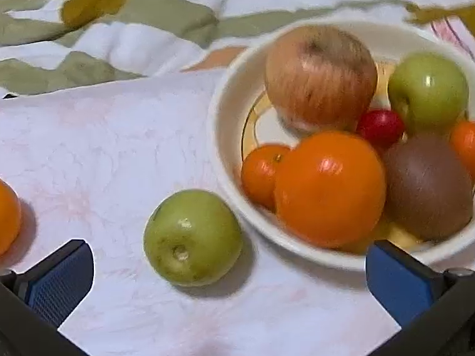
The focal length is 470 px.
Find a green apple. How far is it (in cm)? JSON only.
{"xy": [426, 87], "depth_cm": 27.3}
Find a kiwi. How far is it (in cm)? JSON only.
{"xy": [430, 189], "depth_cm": 23.7}
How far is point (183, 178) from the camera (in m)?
0.31
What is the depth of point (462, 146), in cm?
25.8
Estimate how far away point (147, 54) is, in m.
0.63
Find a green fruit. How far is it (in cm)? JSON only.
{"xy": [193, 240], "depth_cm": 23.5}
